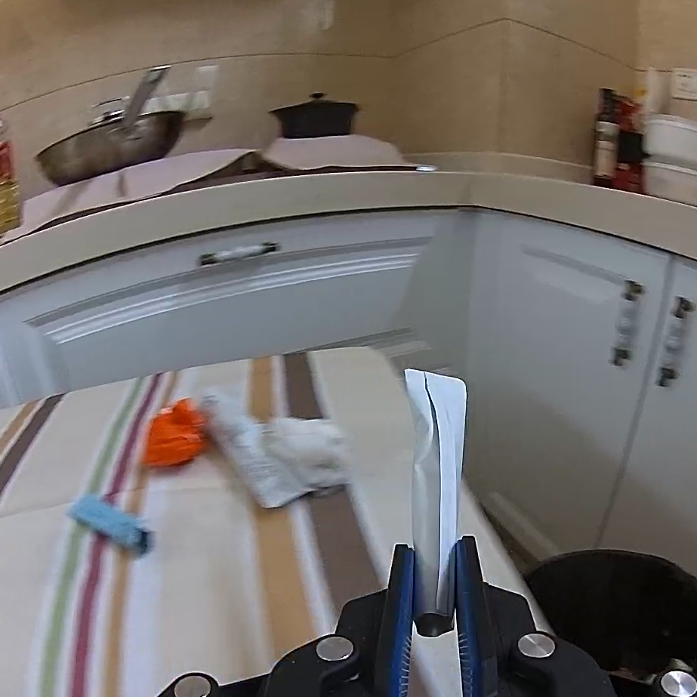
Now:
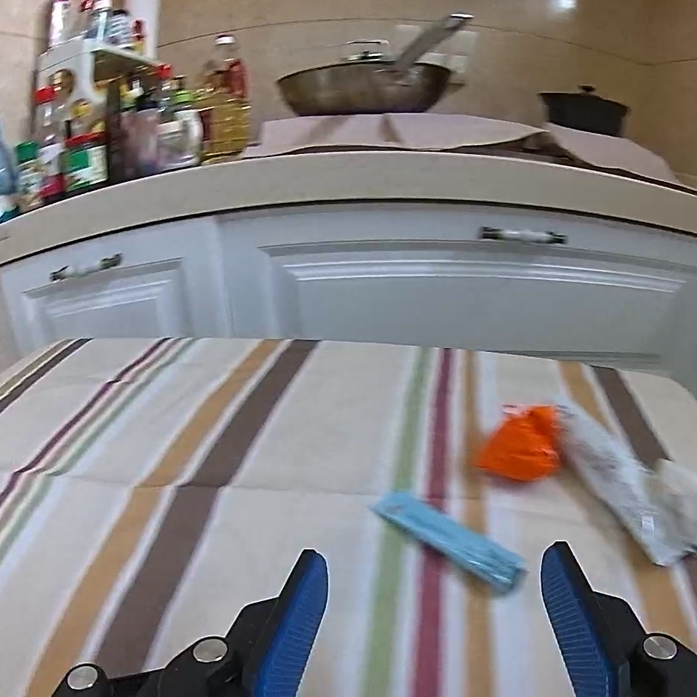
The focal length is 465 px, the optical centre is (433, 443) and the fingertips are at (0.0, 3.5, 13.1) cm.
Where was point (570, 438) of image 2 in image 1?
[214, 421]
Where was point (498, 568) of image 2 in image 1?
[130, 534]
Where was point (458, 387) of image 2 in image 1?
[156, 403]
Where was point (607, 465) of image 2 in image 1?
[234, 435]
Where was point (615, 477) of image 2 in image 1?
[238, 443]
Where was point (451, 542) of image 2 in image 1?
[107, 523]
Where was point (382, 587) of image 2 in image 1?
[67, 568]
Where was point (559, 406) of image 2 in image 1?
[205, 397]
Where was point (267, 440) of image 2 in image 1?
[16, 480]
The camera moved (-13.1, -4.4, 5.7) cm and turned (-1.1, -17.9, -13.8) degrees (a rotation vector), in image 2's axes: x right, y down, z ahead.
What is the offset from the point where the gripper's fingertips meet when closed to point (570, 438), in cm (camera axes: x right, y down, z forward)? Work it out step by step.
In image 1: (214, 421)
Lens distortion: too large to triangulate
Depth by eye ~ 27.5 cm
Right of the camera ~ 8.4 cm
Down from the camera ~ -0.3 cm
From the fingertips = (right, down, depth) - fingertips = (8.4, -0.3, 27.5) - (0.0, 3.5, 13.1) = (8.4, -3.8, 14.4) cm
If I closed now, would that point be between the fingertips? no
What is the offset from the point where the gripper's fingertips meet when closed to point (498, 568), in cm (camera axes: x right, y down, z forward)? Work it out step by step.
In image 1: (130, 534)
Lens distortion: too large to triangulate
Depth by eye ~ 20.2 cm
Right of the camera ~ 2.9 cm
Down from the camera ~ 5.6 cm
From the fingertips = (right, down, depth) - fingertips = (2.9, 5.6, 20.2) - (0.0, 3.5, 13.1) = (2.9, 2.1, 7.1) cm
If I closed now, would that point be between the fingertips? no
